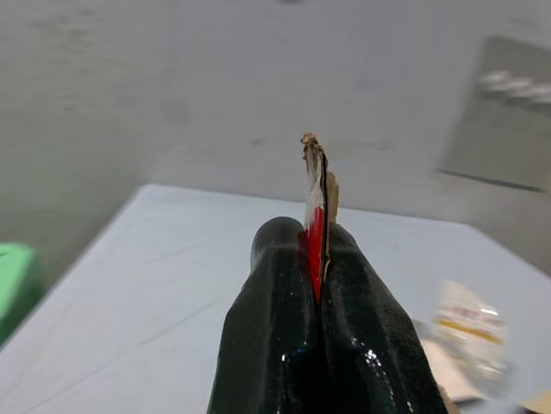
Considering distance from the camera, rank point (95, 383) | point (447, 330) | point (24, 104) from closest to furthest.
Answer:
point (95, 383) → point (447, 330) → point (24, 104)

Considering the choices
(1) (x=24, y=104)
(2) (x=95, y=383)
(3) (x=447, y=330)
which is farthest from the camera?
(1) (x=24, y=104)

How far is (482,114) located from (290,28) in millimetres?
508

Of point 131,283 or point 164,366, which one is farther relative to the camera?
point 131,283

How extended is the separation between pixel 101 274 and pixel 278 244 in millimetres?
382

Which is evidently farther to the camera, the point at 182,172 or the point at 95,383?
the point at 182,172

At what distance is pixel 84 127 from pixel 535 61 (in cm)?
108.1

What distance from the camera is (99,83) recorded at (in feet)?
2.58

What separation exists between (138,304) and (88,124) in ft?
1.96

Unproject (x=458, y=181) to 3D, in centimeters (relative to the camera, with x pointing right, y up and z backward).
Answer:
(45.4, 6.0, -87.4)

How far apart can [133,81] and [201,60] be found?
162 millimetres

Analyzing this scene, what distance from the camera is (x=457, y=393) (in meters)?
0.30

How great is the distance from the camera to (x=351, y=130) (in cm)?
83.0

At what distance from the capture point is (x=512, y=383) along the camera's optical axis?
0.34 meters

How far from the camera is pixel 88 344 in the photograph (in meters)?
0.29

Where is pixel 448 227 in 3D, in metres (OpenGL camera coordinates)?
(0.422, -0.054, -0.859)

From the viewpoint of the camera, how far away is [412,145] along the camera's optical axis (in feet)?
2.77

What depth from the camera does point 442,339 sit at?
0.34 m

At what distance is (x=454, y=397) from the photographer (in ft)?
0.98

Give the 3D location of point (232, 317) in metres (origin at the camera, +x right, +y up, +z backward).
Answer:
(-0.009, -0.021, -0.064)

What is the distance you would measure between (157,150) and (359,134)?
0.48 m

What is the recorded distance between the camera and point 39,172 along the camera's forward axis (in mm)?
796
